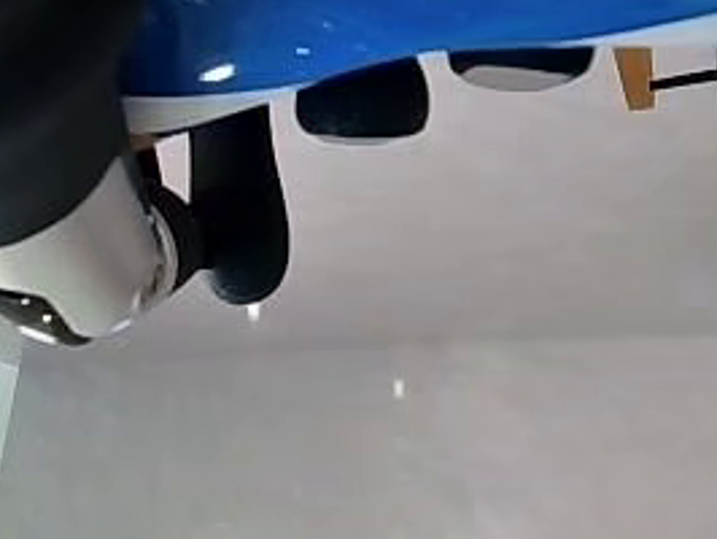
> Depth of the surface at x=575, y=435 minus depth of the surface at x=79, y=257? Use meters. Tell me briefly.
Roughly 1.456 m farther from the camera.
> Which is nearer to the camera, would you say: the surface at x=230, y=74 or the surface at x=136, y=494? Tell me briefly.
The surface at x=230, y=74 sits closer.
> the camera and the surface at x=98, y=189 less than 0.04 m apart?
no
> Is the surface at x=206, y=510 located more distant from the camera compared to the surface at x=41, y=324?
yes
> Distance from the surface at x=41, y=324 to the surface at x=575, y=435? Use meters. Tell me briefly.
Best guess: 1.526 m.
> dist the surface at x=206, y=510 to the surface at x=136, y=494? Use meters. Tell me briefly.
I'd say 0.180 m.
